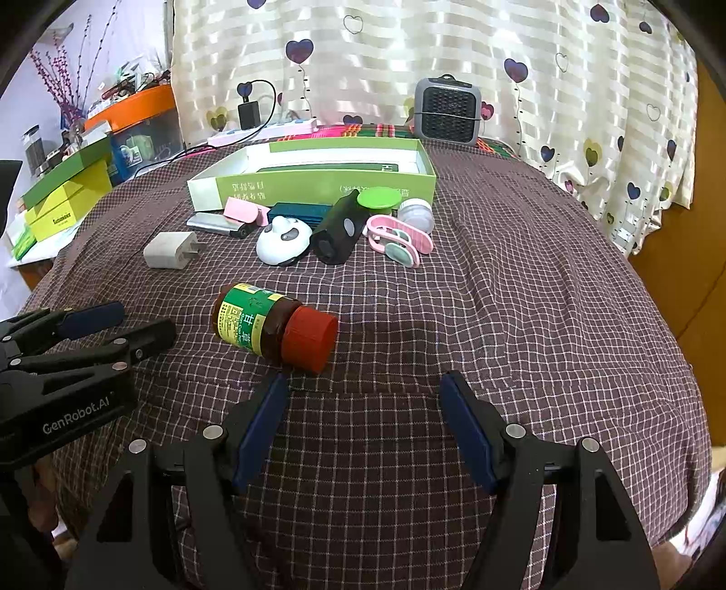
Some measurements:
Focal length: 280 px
Depth-wise, the spot at pixel (500,333) or the spot at pixel (499,216): which comes first? Tell me briefly. Answer: The spot at pixel (500,333) is the nearer one.
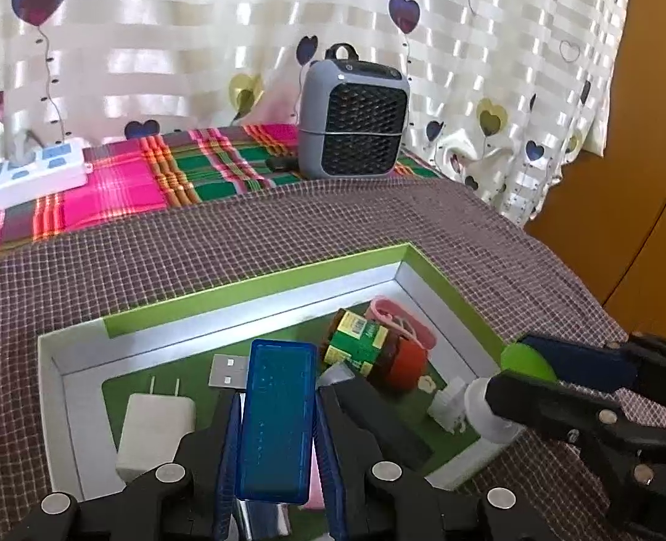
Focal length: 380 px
Depth-wise, the spot at pixel (477,479) or the spot at pixel (303,203): which comes first? Tell me briefly. Answer: The spot at pixel (477,479) is the nearer one.
